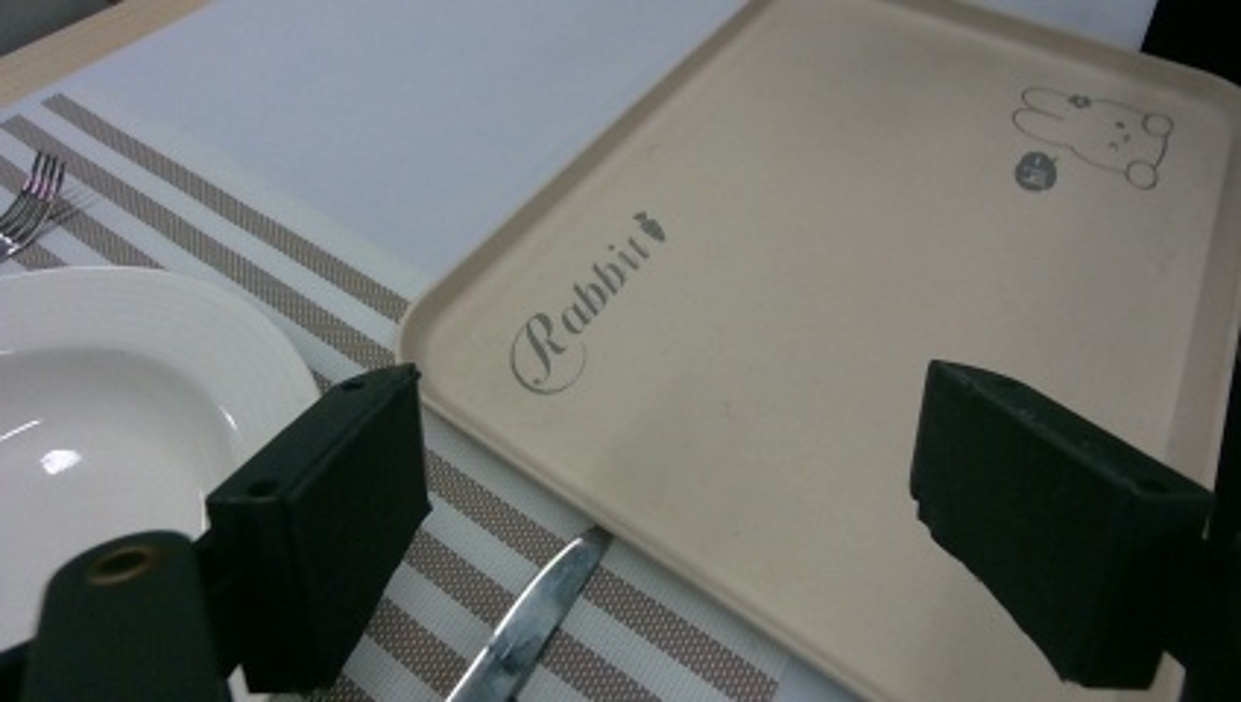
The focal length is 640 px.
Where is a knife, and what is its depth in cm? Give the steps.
Pixel: (499, 674)
Edges: (514, 607), (552, 633)
Apparent span = sqrt((552 - 514)^2 + (633 - 607)^2) = 46 px
True span: about 1.4 cm
Distance from the camera = focal length * true span / apparent span = 640 * 1.4 / 46 = 19.5 cm
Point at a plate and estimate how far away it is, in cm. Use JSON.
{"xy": [156, 381], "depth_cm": 21.7}
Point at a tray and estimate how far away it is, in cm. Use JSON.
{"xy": [914, 182], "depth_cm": 30.4}
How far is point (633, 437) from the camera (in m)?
0.224
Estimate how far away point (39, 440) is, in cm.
21.5
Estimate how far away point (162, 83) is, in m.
0.353
